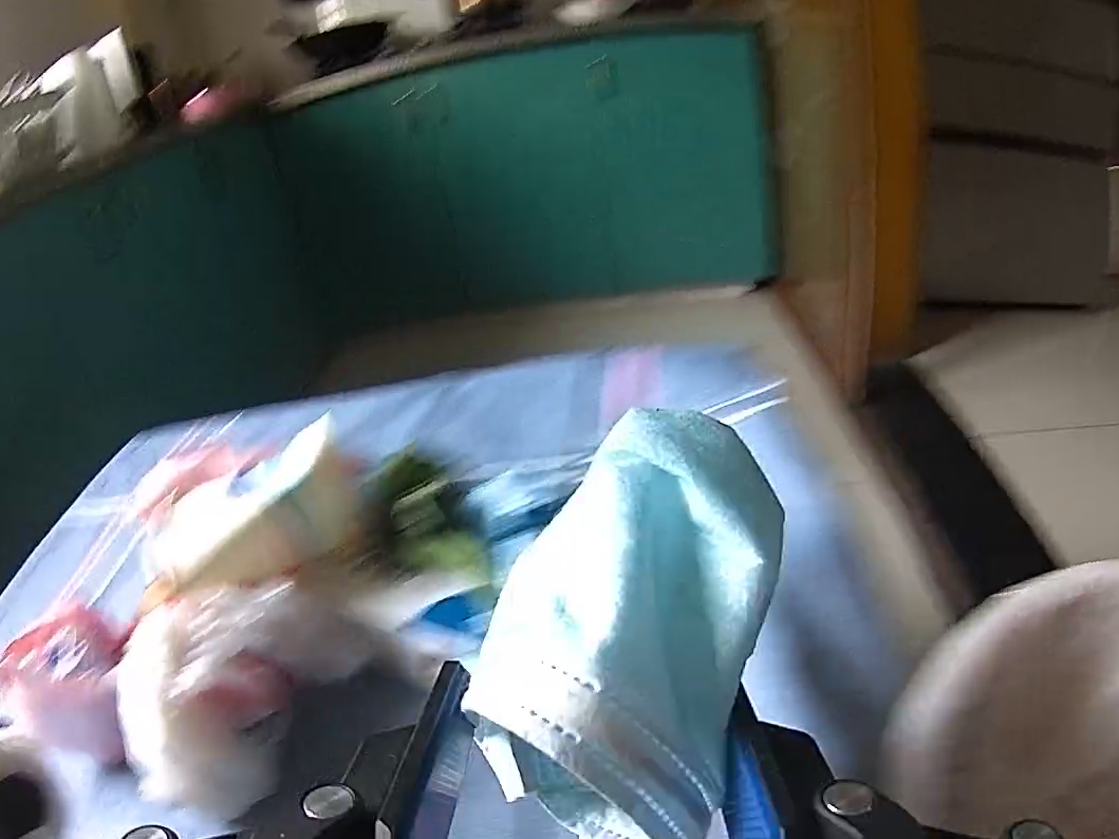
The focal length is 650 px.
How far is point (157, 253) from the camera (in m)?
0.98
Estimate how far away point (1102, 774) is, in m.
0.26
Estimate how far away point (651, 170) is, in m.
1.48
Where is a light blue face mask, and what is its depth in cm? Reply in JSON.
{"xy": [645, 611], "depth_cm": 9.8}
